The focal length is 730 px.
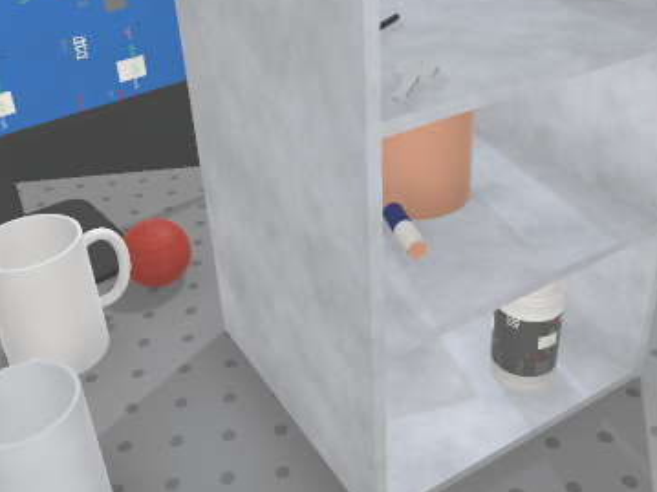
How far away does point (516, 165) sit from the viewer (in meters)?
0.566

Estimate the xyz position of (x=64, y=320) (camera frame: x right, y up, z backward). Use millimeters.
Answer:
(-205, -58, -573)

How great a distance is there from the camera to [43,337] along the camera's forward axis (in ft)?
1.874

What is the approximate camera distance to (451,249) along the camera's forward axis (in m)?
0.475

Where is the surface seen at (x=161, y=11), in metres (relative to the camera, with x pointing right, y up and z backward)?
(-0.166, 0.234, -0.713)

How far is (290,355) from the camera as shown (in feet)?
1.681

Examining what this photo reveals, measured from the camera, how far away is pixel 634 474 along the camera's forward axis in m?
0.499

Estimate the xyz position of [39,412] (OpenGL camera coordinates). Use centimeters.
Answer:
(-18.6, -10.6, -47.7)

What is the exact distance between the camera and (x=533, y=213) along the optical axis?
0.507m

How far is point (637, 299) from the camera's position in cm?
53.7

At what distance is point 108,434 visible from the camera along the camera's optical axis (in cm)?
54.9

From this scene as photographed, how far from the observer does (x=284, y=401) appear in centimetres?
55.8
